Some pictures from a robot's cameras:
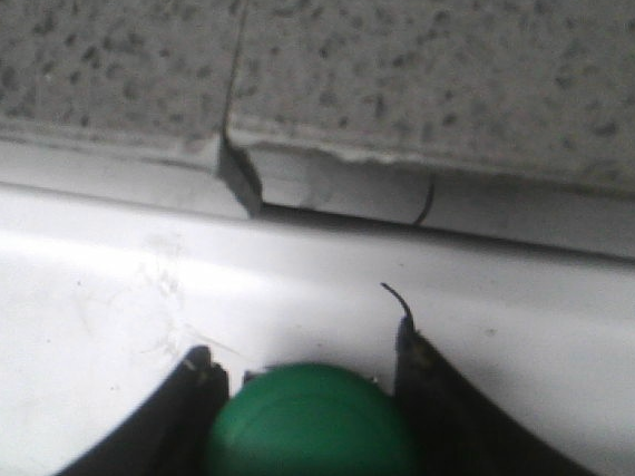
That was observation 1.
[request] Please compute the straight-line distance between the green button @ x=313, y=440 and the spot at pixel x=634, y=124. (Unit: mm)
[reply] 67 millimeters.
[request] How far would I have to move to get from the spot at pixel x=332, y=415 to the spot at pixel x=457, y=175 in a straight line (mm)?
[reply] 42 millimeters.
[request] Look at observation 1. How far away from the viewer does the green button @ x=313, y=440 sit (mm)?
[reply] 86 millimeters.
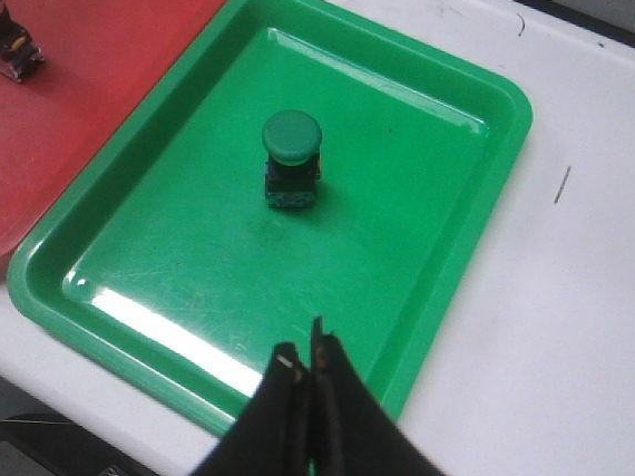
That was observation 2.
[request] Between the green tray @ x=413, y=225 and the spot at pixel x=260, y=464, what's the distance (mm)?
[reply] 342 millimeters.
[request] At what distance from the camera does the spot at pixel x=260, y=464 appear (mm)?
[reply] 70 millimeters.
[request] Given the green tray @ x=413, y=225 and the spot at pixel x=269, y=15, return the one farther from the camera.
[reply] The spot at pixel x=269, y=15.
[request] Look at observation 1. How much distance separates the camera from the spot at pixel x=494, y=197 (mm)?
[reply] 94 millimeters.
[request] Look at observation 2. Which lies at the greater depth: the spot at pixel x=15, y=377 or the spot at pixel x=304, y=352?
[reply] The spot at pixel x=15, y=377.
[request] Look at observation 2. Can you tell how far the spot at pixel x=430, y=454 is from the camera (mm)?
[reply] 339 millimeters.
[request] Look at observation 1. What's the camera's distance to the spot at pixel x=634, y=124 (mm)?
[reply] 81 millimeters.
